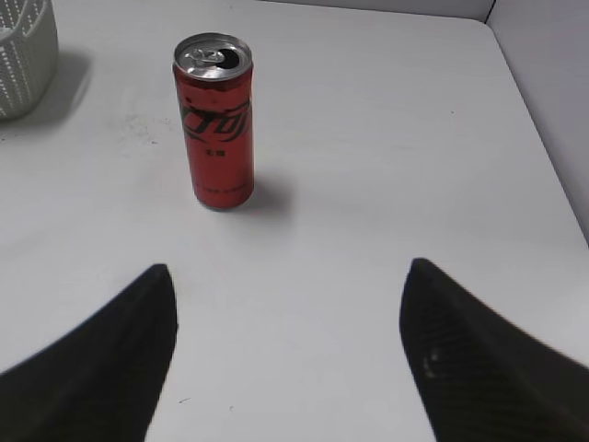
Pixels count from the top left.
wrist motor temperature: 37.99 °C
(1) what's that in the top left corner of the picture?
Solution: it's part of a pale, woven-looking basket or container.
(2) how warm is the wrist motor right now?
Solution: 37.99 °C
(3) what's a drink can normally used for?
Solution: holding a drink
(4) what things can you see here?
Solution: a red drink can and part of a pale basket-like container on a white table, plus the dark gripper fingers.
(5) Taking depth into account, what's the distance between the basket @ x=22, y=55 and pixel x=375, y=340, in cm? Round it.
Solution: 44 centimetres
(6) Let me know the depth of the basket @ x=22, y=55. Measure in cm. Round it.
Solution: Somewhere near 47 centimetres.
